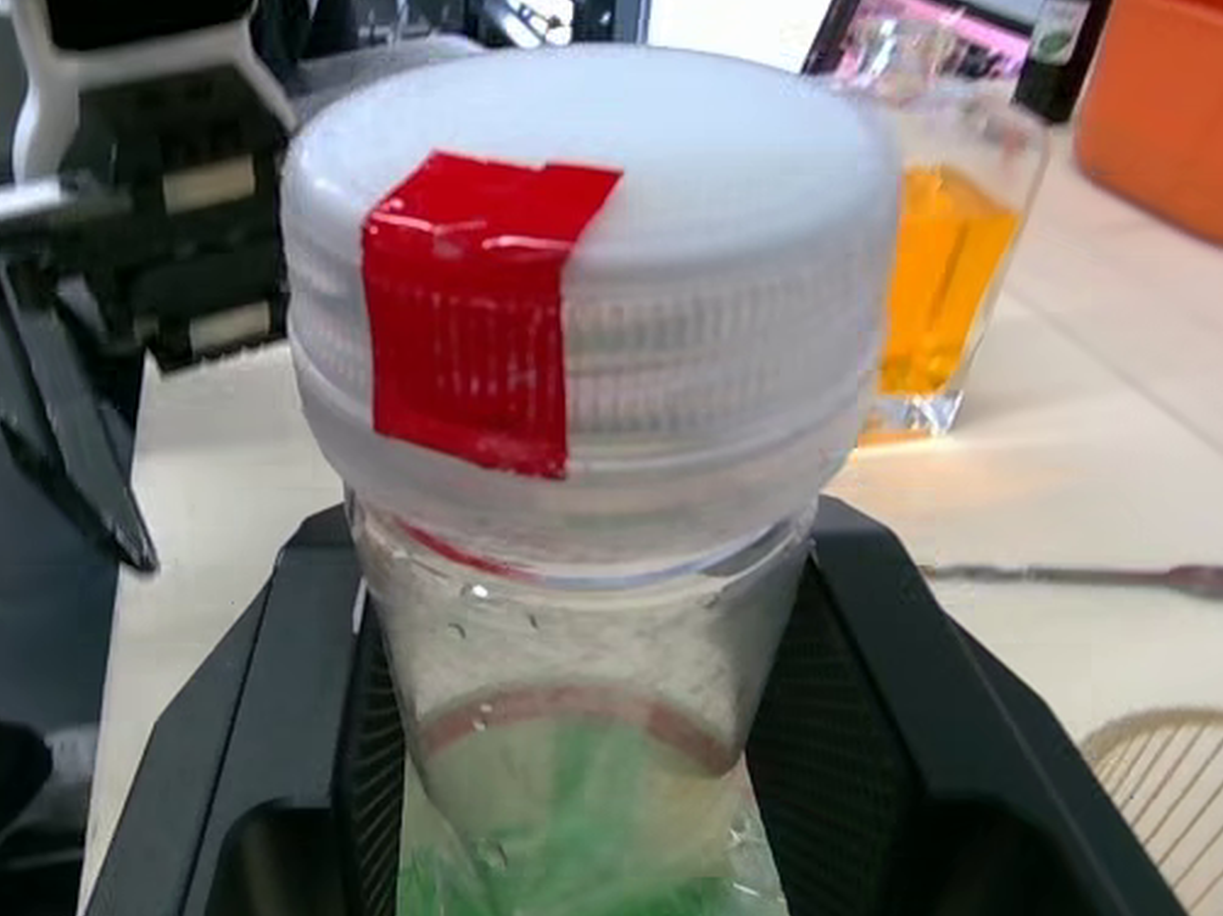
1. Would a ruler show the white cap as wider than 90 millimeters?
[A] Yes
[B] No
[B] No
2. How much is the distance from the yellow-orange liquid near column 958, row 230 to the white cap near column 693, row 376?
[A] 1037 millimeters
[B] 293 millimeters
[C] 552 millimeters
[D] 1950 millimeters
[B] 293 millimeters
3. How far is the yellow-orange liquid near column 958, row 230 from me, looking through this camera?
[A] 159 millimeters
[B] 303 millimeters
[B] 303 millimeters
